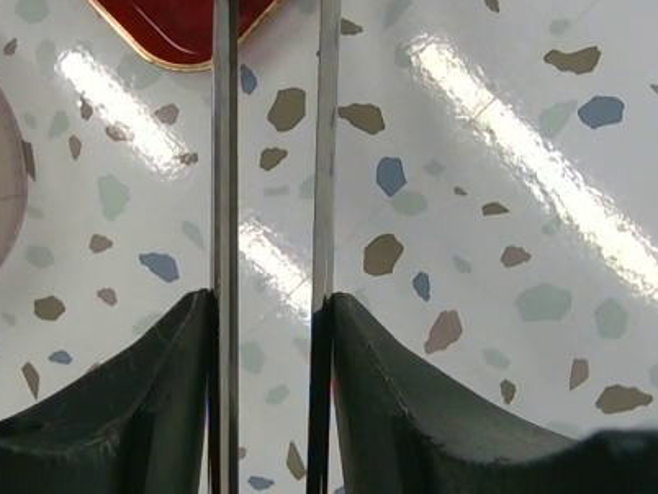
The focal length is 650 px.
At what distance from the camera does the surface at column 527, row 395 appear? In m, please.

0.271 metres

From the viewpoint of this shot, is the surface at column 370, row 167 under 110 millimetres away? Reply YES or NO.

NO

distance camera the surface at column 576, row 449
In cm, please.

3.7 centimetres

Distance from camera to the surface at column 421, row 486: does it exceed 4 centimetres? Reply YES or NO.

YES

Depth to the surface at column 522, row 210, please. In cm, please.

25.8 centimetres

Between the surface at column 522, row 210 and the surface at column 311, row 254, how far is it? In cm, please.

8.6 centimetres

